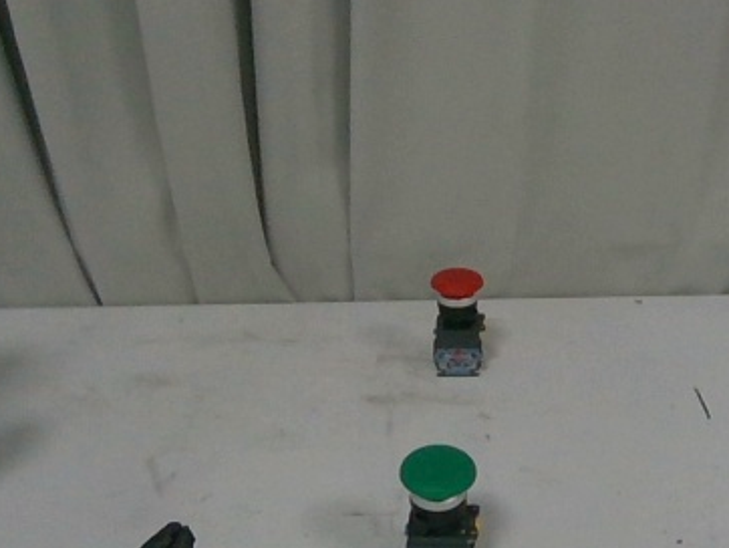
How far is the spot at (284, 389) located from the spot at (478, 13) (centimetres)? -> 30.4 cm
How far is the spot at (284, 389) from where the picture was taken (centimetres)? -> 60.2 cm
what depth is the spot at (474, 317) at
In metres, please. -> 0.578 m
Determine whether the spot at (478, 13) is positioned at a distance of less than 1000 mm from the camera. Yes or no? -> Yes
